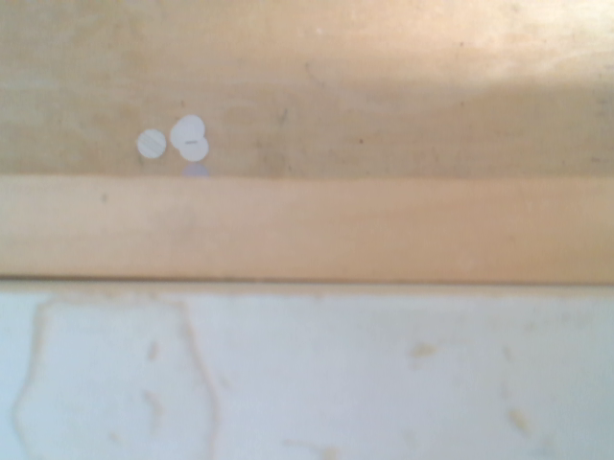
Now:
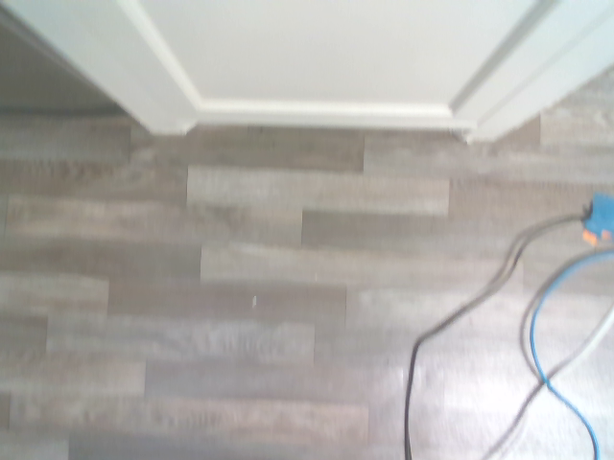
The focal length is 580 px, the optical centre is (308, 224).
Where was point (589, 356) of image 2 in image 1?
out of view
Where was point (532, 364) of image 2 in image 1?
out of view
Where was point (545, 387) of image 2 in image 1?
out of view
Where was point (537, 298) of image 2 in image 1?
out of view
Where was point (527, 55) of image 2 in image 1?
out of view
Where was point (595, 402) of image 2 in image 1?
out of view
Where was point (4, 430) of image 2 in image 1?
out of view
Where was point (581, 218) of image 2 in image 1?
out of view
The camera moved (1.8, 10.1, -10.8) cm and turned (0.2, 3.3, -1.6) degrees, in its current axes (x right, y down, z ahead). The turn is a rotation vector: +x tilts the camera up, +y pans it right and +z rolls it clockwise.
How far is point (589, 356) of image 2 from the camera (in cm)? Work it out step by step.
Match in image 1: out of view, so can't triangulate
Depth ≈ 96.4 cm
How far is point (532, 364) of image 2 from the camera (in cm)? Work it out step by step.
Match in image 1: out of view, so can't triangulate
Depth ≈ 96.3 cm
